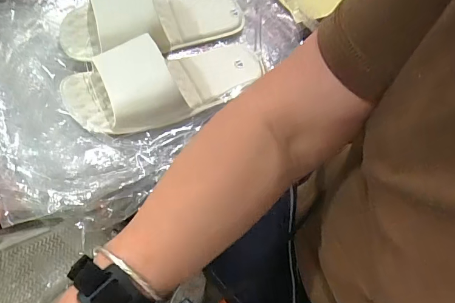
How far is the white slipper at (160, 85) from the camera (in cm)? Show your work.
Edge pixels: (78, 124), (248, 46)
Actual span across the line of sight ≈ 20.3 cm
Span in the image = √((248 − 78)² + (124 − 46)²) = 187 px
Focal length ≈ 370 px
Depth = focal length × actual span / span in the image = 370 × 20.3 / 187 = 40.2 cm
